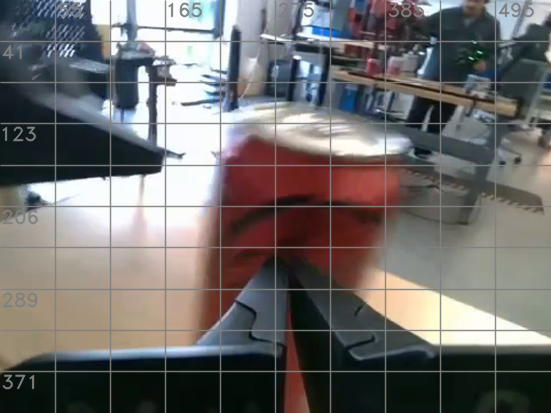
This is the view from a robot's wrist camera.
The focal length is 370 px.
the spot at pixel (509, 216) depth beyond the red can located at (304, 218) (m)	2.9
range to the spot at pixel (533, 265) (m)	2.4
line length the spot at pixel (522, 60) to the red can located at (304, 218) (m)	3.5
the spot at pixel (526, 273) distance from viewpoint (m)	2.3
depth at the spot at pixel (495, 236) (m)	2.7
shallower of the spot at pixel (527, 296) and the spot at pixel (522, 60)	spot at pixel (527, 296)
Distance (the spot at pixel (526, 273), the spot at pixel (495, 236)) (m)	0.4
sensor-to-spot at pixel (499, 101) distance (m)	2.5
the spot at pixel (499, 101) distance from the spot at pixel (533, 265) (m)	1.1
